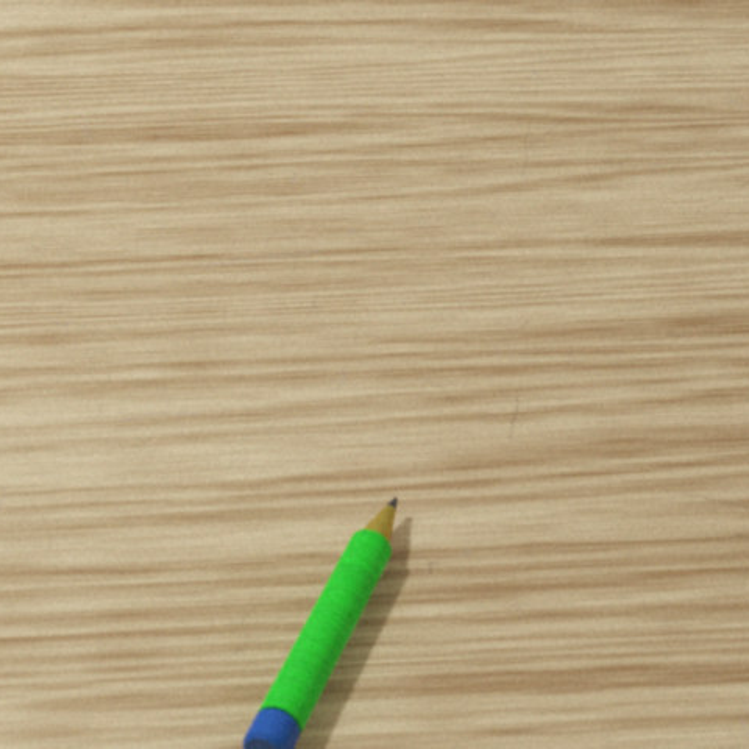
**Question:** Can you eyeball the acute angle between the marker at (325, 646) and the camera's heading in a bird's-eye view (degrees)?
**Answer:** 19

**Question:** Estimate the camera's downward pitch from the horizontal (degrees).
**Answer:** 36

